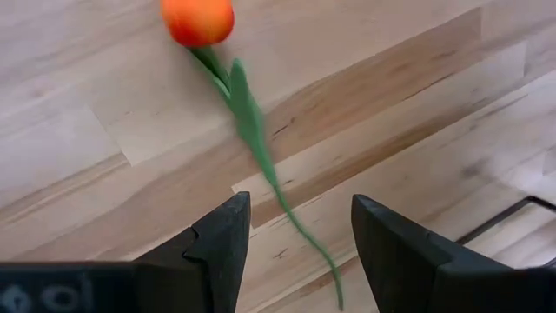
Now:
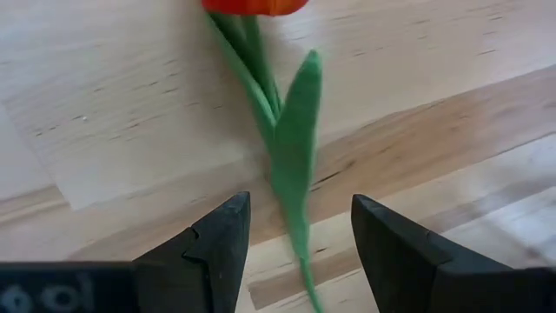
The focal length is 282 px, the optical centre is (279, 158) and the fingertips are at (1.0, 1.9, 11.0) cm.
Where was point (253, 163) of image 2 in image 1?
[228, 127]
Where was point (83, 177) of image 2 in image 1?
[135, 146]
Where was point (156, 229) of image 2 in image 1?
[179, 174]
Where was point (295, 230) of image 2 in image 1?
[266, 170]
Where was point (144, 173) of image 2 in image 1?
[167, 140]
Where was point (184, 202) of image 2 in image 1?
[192, 156]
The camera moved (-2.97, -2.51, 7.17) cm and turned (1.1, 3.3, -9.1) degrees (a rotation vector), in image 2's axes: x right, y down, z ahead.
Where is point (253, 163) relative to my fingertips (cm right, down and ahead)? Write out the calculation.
In image 1: (228, 127)
Lens distortion: small
Corrected for the turn = (228, 127) rotated by (-1.1, -3.3, 9.1) degrees = (216, 123)
Shift in y = 123 − 163 = -40 px
Pixels from centre = 123 − 158 = -35 px
Depth = (focal length × move down − pixels from centre × move ahead) / shift = (282 × (-2.51) − (-35) × 7.17) / (-40) = (-707.82 − (-250.95)) / (-40) = -456.87 / (-40) = 11.4 cm
Right of the camera = (x − centre x) × depth / focal length = (253 − 279) × 11.4 / 282 = -1.1 cm
Down from the camera = (y − centre y) × depth / focal length = (163 − 158) × 11.4 / 282 = 0.2 cm
Offset = (right, down, depth) − fingertips = (-1.1, 0.2, 11.4) − (1.0, 1.9, 11.0) = (-2.1, -1.7, 0.4) cm
Between the fingers? maybe
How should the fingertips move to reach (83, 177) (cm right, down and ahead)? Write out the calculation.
In image 1: (135, 146)
Lens distortion: small
Corrected for the turn = (135, 146) rotated by (-1.1, -3.3, 9.1) degrees = (118, 126)
Shift in y = 126 − 177 = -51 px
Pixels from centre = 126 − 158 = -32 px
Depth = (focal length × move down − pixels from centre × move ahead) / shift = (282 × (-2.51) − (-32) × 7.17) / (-51) = (-707.82 − (-229.44)) / (-51) = -478.38 / (-51) = 9.4 cm
Right of the camera = (x − centre x) × depth / focal length = (83 − 279) × 9.4 / 282 = -6.5 cm
Down from the camera = (y − centre y) × depth / focal length = (177 − 158) × 9.4 / 282 = 0.6 cm
Offset = (right, down, depth) − fingertips = (-6.5, 0.6, 9.4) − (1.0, 1.9, 11.0) = (-7.5, -1.3, -1.6) cm
Between the fingers? no
